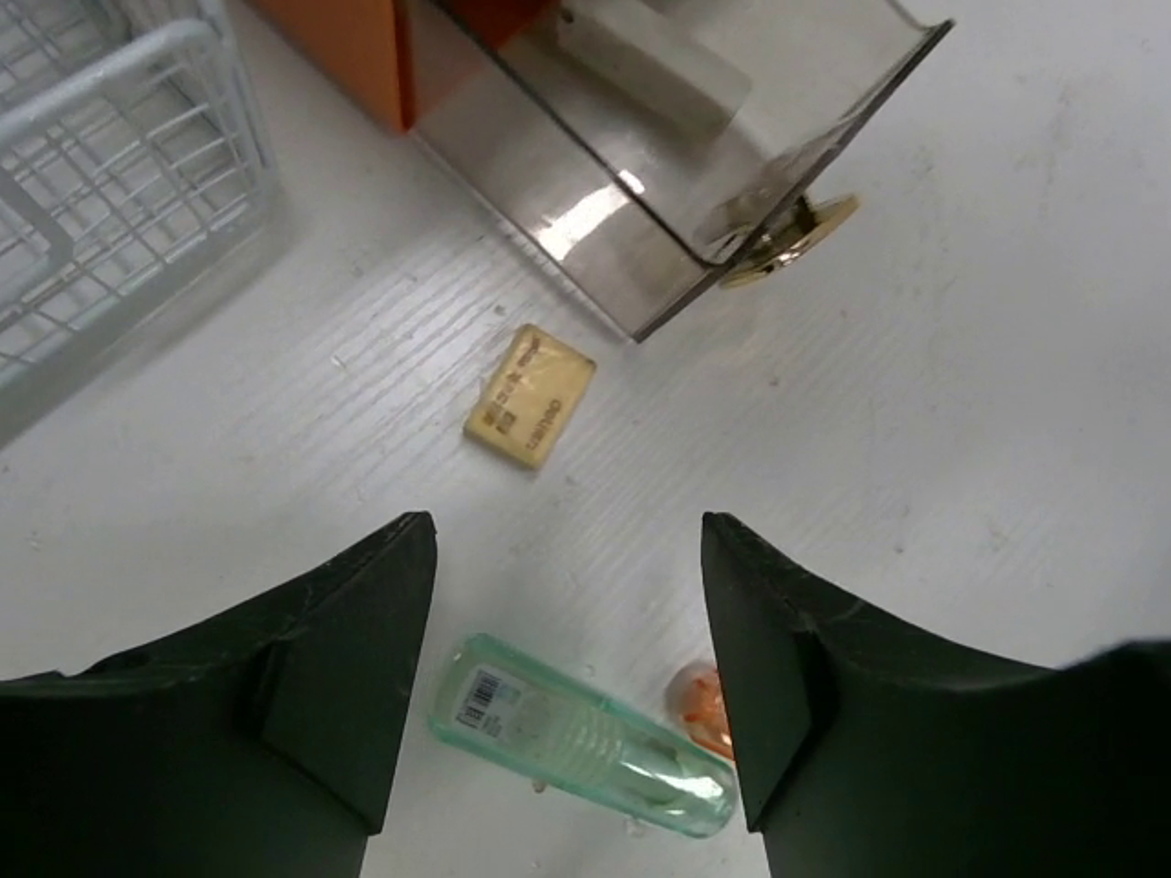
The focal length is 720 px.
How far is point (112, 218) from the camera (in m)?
0.179
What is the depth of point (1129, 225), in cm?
24.6
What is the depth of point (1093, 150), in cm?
24.6
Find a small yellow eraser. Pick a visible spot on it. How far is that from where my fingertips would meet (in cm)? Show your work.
Where the fingertips would meet: pixel (562, 527), depth ≈ 14.9 cm
Small yellow eraser: pixel (535, 392), depth ≈ 18.4 cm
Forward = object depth - fingertip depth = 18.4 - 14.9 = 3.5 cm
Right of the fingertips ≈ -0.8 cm
Down from the fingertips ≈ -3.1 cm
Distance = sqrt(forward^2 + right^2 + down^2) = sqrt(3.5^2 + (-0.8)^2 + (-3.1)^2) = 4.7 cm
